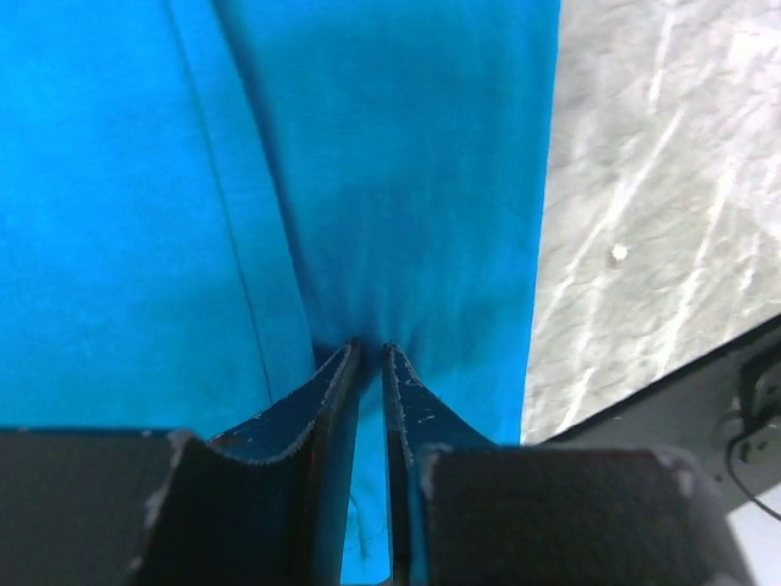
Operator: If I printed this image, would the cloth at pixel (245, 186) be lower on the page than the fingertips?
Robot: no
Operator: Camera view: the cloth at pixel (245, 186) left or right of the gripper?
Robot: left
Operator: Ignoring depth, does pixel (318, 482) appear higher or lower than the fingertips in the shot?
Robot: lower
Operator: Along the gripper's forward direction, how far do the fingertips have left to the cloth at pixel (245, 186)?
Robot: roughly 15 mm
